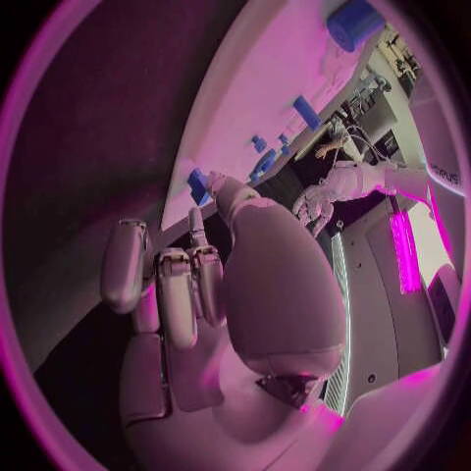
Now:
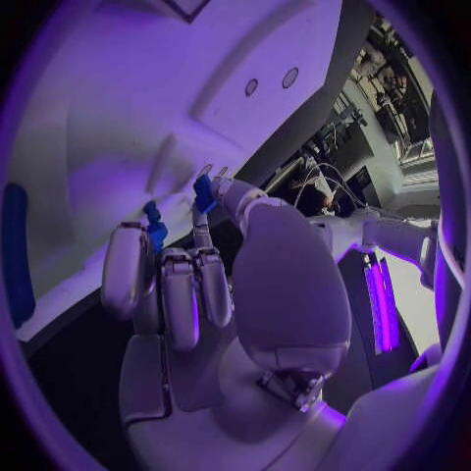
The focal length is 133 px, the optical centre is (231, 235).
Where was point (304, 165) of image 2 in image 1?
[333, 129]
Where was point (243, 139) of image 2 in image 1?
[316, 110]
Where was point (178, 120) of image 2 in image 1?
[309, 100]
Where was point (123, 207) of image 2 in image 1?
[280, 129]
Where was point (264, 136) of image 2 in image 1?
[322, 108]
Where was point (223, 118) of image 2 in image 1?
[317, 101]
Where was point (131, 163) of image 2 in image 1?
[295, 111]
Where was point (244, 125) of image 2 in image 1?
[320, 103]
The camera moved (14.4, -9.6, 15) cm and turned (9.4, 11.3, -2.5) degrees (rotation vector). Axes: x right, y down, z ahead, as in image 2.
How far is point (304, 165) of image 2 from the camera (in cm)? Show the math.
Match in image 1: (333, 129)
Lens distortion: too large to triangulate
Depth ≈ 134.6 cm
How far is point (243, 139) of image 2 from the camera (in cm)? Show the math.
Match in image 1: (316, 110)
Lens distortion: too large to triangulate
Depth ≈ 14.3 cm
